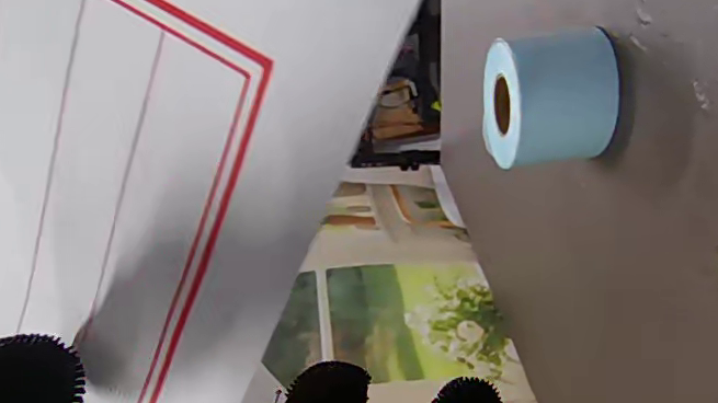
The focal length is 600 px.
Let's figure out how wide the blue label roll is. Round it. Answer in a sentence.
It measures about 9 centimeters.
